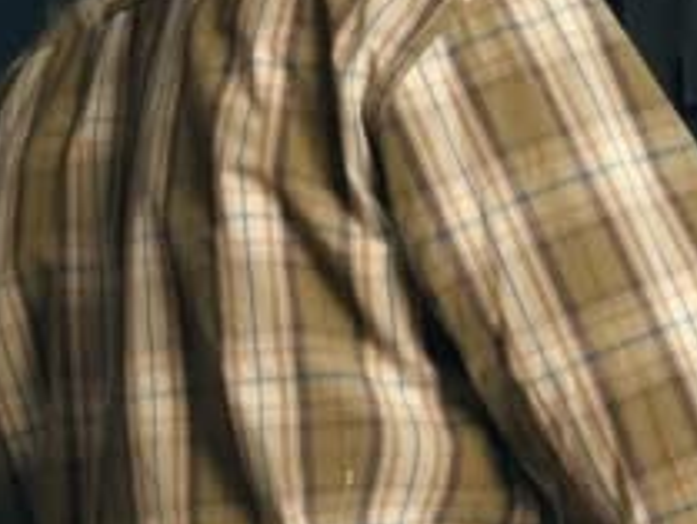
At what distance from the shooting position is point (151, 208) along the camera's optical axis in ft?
4.33

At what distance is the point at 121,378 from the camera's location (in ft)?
4.30

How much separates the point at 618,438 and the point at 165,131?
308 millimetres

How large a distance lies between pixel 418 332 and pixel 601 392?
0.11 metres

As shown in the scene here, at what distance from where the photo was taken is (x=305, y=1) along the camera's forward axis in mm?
1304

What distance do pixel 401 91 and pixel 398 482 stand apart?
196mm

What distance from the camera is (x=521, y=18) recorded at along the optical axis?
127cm

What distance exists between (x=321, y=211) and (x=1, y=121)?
30 cm

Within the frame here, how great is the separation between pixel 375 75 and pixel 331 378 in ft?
0.51

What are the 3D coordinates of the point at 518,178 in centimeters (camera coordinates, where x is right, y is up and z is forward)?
(9, 4, 124)

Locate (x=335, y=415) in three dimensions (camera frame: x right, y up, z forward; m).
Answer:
(-0.01, -0.08, 1.23)

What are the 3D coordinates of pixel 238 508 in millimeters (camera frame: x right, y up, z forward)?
(-55, -125, 1250)

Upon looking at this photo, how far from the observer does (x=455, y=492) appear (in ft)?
4.08

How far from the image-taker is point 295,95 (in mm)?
1288

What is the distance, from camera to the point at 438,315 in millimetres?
1248

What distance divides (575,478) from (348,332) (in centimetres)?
14

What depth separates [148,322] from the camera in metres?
1.31

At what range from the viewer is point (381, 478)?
48.0 inches
